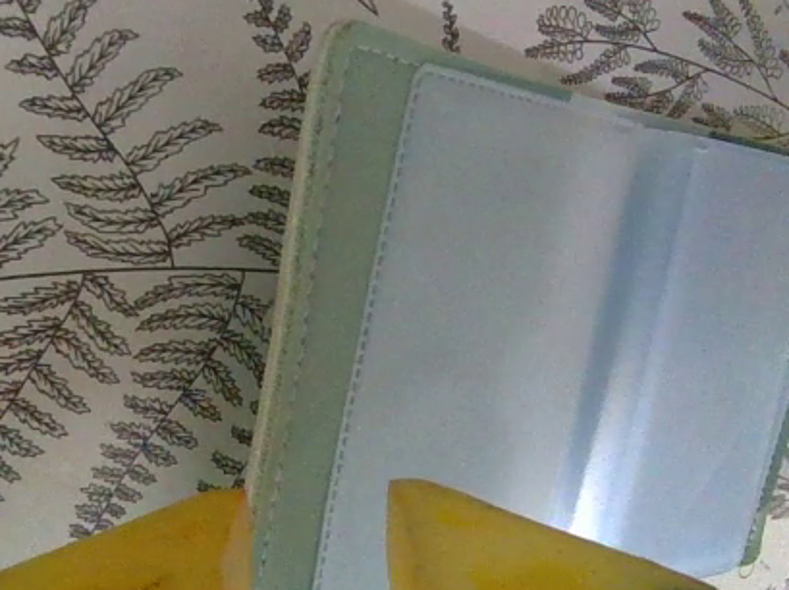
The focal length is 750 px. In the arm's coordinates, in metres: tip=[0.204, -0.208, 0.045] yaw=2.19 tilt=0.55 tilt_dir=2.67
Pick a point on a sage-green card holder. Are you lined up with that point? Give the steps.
Sage-green card holder: pixel (554, 294)
Going straight down, the gripper lands at: (243, 444)
Gap right in the image ≈ 0.059 m
Gap up in the image ≈ 0.016 m
Image right, in the arm's axes = (cos(yaw), sin(yaw)) = (cos(2.19), sin(2.19)) = (-0.580, 0.814)
Image up, in the arm's axes = (-sin(yaw), cos(yaw)) = (-0.814, -0.580)
Move = gap right * image right + gap up * image up = 0.059 * (-0.580, 0.814) + 0.016 * (-0.814, -0.580) = (-0.047, 0.039) m
New position = tip + move = (0.204, -0.208) + (-0.047, 0.039) = (0.157, -0.169) m
Distance to move = sqrt((-0.047)^2 + 0.039^2) = 0.061 m
Lined up (within 0.02 m)? 0.061 >= 0.02, so no
